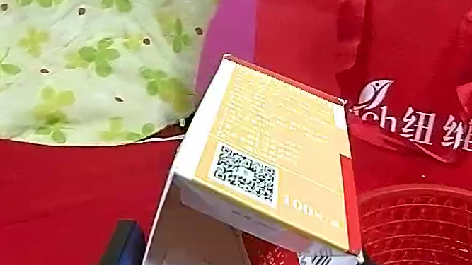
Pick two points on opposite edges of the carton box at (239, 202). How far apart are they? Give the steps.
Real span ≈ 4.3 cm
Endpoints: (168, 175), (360, 249)
Apparent span = √((360 - 168)² + (249 - 175)²) = 206 px
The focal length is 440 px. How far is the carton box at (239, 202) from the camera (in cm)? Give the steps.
Depth = focal length · real span / apparent span = 440 · 4.3 / 206 = 9.2 cm
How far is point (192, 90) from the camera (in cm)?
102.3
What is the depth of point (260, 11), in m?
0.479
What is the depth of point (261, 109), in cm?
11.7
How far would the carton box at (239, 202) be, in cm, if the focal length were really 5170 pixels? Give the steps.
Depth = focal length · real span / apparent span = 5170 · 4.3 / 206 = 107.9 cm
